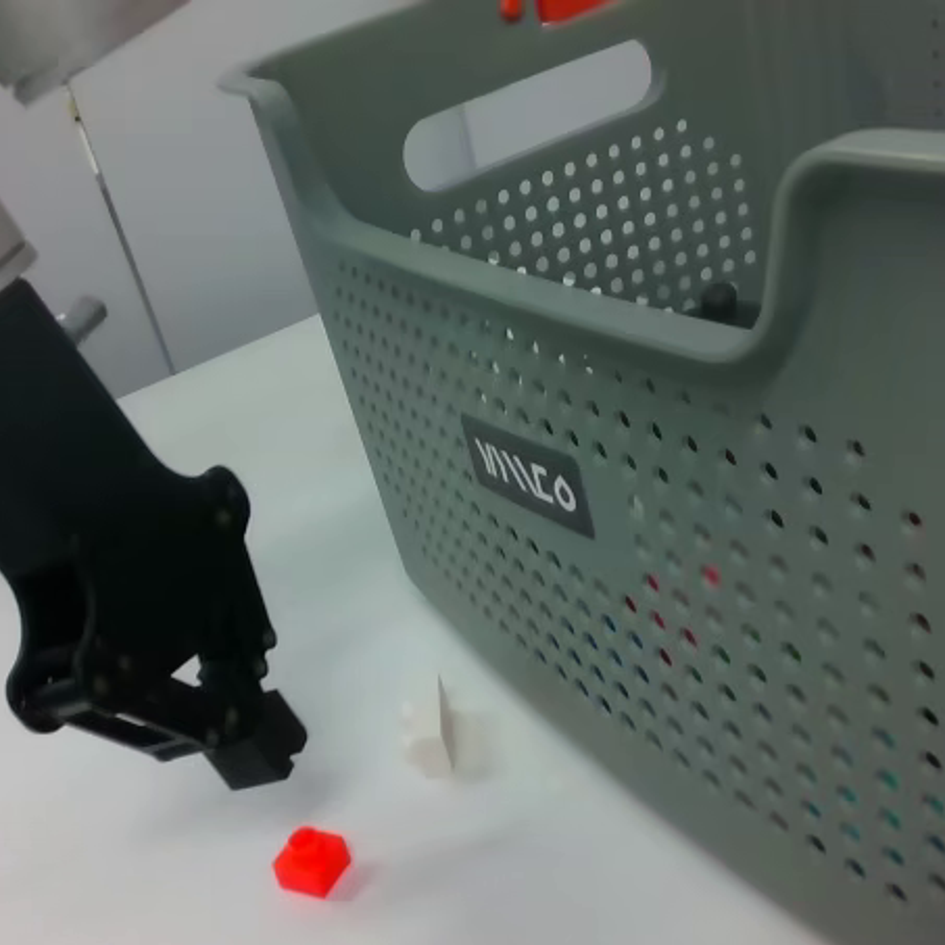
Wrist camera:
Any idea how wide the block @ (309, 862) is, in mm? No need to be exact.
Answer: 18 millimeters
